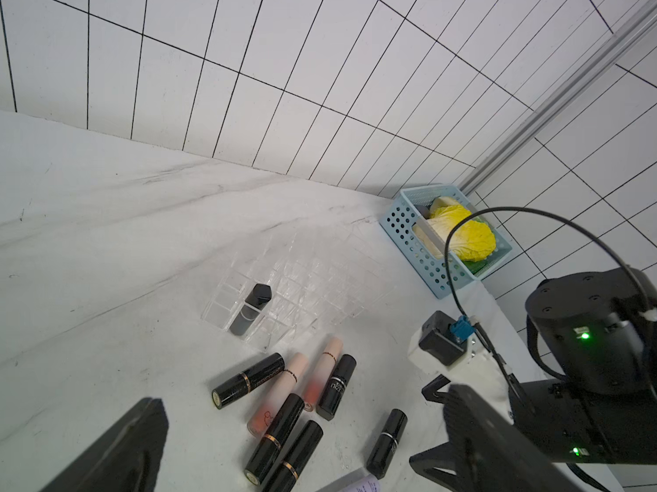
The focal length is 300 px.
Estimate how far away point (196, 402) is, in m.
0.277
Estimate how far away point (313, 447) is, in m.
0.288
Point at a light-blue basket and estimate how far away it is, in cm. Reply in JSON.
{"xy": [401, 217], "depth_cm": 57.8}
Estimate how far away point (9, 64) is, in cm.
35.6
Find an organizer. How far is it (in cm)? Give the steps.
Pixel: (318, 269)
Endpoints: (270, 235), (310, 334)
Size in pixels = √((310 − 270)² + (334 − 235)²) = 107 px
Physical size ≈ 14.8 cm
Distance = focal length × physical size ÷ size in pixels = 300 × 14.8 ÷ 107 = 41.5 cm
